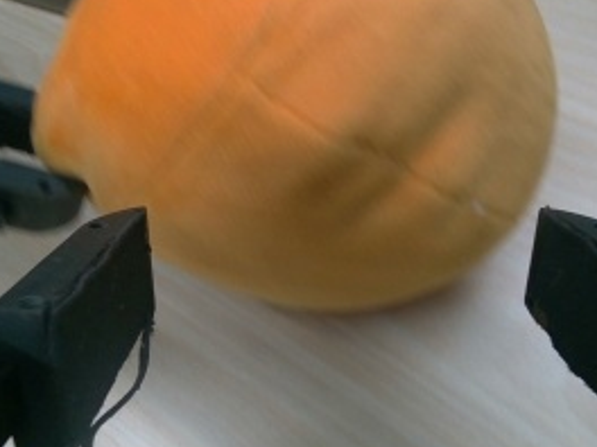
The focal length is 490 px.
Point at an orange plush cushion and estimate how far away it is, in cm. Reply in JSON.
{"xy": [297, 93], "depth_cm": 10.6}
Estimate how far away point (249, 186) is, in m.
0.116
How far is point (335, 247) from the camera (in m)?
0.126
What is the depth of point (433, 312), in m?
0.176
